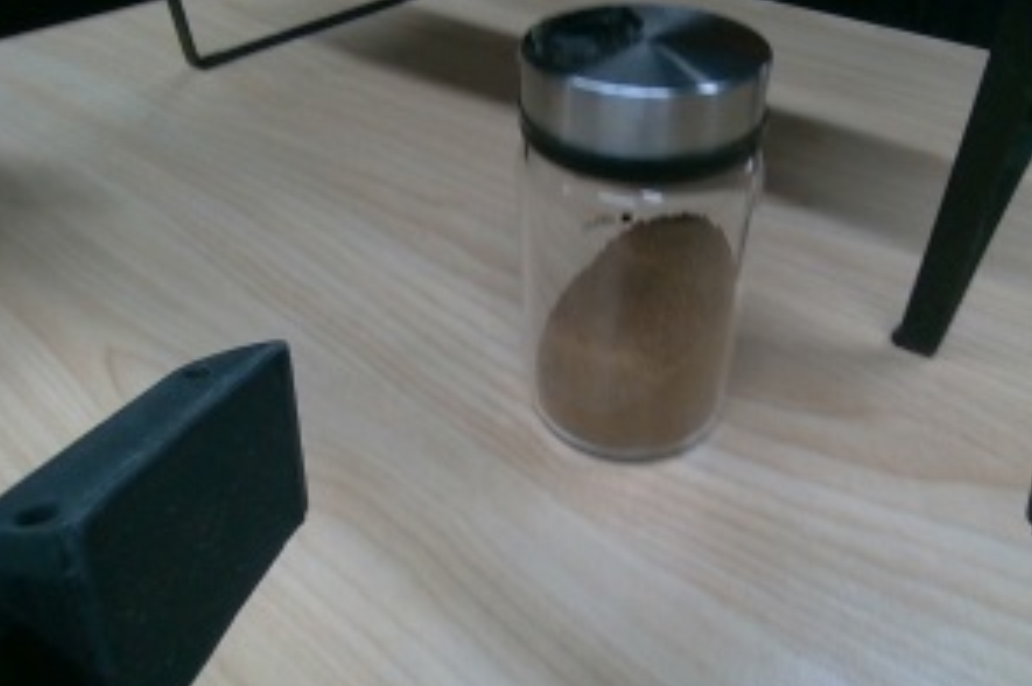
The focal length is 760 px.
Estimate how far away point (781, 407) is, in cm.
18.6
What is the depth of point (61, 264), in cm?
23.1
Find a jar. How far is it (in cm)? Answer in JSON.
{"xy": [641, 75], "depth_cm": 13.2}
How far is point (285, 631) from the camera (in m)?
0.142
